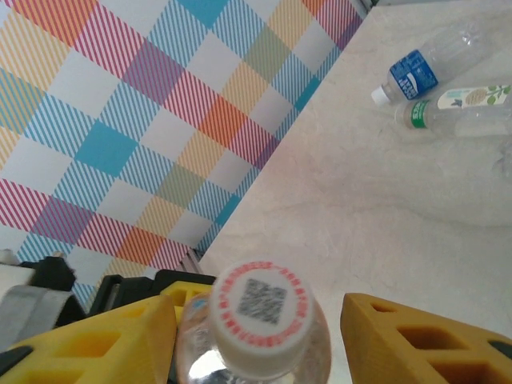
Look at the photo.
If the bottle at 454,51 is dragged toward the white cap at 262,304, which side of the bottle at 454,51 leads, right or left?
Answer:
left
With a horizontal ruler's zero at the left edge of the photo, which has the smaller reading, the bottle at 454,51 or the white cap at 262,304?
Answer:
the white cap
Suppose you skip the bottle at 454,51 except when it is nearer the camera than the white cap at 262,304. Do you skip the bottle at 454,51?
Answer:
yes
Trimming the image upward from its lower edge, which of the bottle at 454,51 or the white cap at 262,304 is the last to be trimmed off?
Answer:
the bottle
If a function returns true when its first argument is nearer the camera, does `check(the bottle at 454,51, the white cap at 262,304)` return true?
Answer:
no
